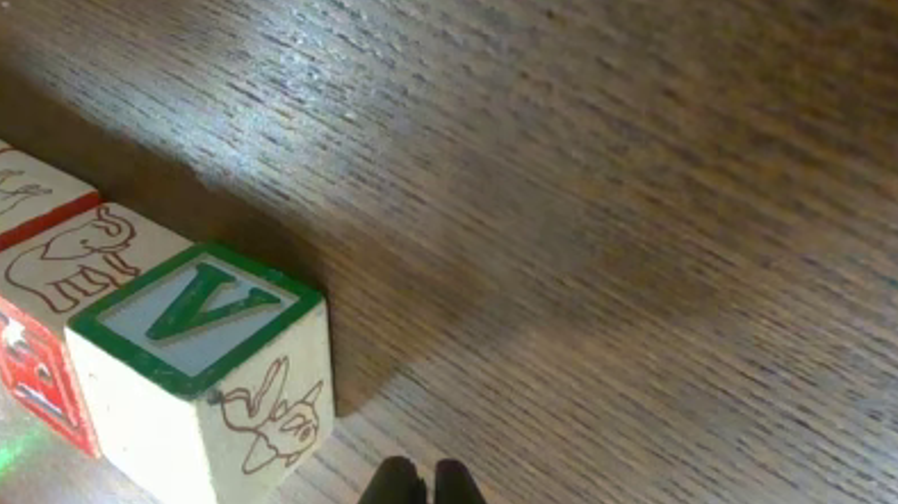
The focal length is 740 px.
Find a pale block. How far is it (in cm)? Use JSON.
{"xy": [201, 347], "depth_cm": 10.7}
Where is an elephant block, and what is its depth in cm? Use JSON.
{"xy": [33, 283], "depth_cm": 12.3}
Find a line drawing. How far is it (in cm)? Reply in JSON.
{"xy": [281, 420], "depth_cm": 11.7}
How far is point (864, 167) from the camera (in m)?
0.065
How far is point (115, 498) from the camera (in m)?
0.231
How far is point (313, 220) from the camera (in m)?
0.113
